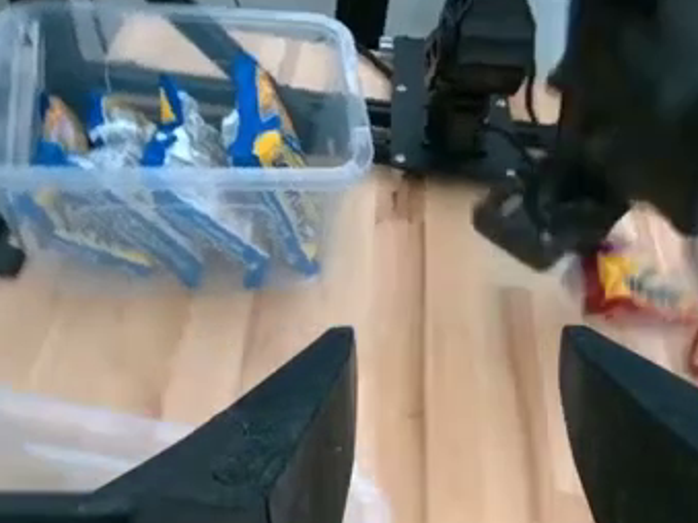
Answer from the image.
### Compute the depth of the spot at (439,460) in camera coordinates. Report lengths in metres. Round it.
0.47

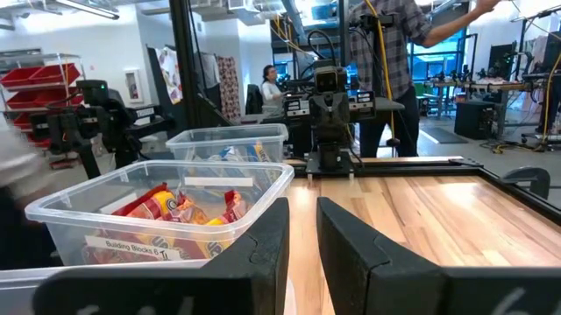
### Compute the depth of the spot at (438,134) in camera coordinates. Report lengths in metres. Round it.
4.95

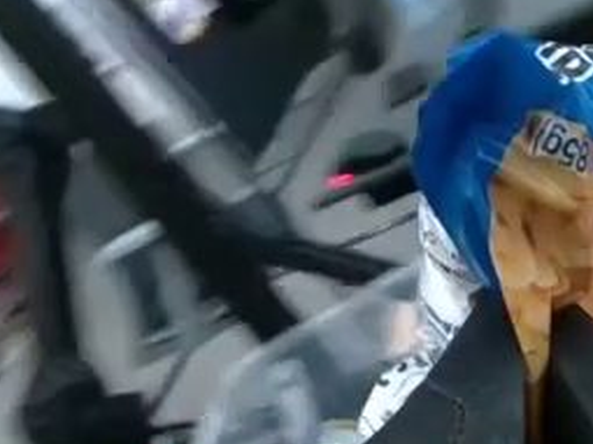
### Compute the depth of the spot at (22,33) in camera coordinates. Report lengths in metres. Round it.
0.52

